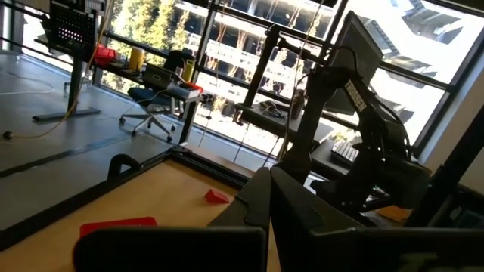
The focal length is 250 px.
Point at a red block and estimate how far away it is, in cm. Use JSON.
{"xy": [215, 199], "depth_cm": 65.6}
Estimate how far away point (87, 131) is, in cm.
263.6
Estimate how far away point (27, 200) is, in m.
1.551
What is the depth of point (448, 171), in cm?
59.0
